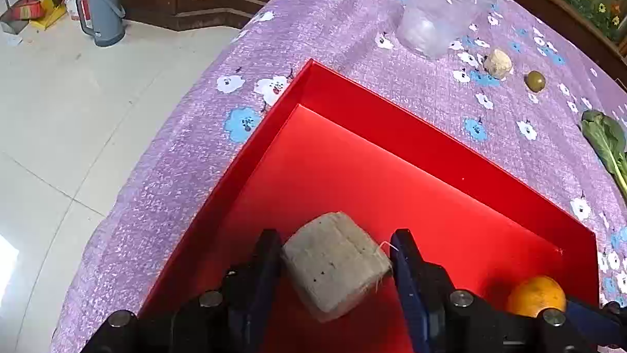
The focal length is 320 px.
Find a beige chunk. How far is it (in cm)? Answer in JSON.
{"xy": [333, 262], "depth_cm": 10.8}
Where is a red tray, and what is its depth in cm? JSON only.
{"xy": [333, 147], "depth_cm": 17.4}
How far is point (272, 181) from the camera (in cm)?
15.1
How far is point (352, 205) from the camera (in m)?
0.159
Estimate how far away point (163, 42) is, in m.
1.208
